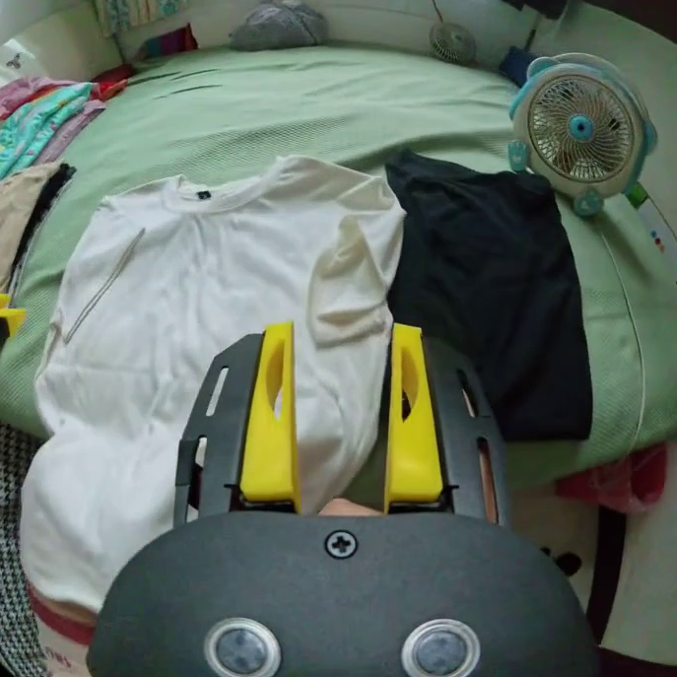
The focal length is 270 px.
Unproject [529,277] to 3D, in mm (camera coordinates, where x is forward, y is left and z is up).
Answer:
(286, -237, 76)

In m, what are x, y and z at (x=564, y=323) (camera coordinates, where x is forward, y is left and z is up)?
(0.269, -0.278, 0.017)

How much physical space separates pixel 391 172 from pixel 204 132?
14.75 inches

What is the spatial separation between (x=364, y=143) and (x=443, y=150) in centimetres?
13.8

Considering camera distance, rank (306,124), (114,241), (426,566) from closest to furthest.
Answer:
(426,566)
(114,241)
(306,124)

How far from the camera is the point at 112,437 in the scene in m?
0.223

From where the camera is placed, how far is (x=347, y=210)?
12.62 inches

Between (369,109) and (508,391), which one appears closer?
(508,391)

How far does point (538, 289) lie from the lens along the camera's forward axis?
0.931ft

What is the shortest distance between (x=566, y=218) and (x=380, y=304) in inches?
16.70

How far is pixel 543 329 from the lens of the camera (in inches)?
10.34

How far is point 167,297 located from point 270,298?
12.6 cm

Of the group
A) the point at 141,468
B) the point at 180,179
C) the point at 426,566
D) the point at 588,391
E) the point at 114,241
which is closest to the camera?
the point at 426,566

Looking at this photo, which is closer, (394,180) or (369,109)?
(394,180)

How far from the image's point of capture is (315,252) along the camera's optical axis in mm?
301

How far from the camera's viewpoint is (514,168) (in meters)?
0.409

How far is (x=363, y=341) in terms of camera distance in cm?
25.9

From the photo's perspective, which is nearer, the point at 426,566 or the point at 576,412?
the point at 426,566

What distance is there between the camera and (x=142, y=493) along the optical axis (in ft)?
0.620

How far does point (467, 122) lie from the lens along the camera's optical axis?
0.470m

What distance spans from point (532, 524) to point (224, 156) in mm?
1189

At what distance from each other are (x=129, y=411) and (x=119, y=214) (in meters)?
0.308

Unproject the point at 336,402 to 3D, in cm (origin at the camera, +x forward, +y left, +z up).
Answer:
(24.1, 0.2, -5.7)
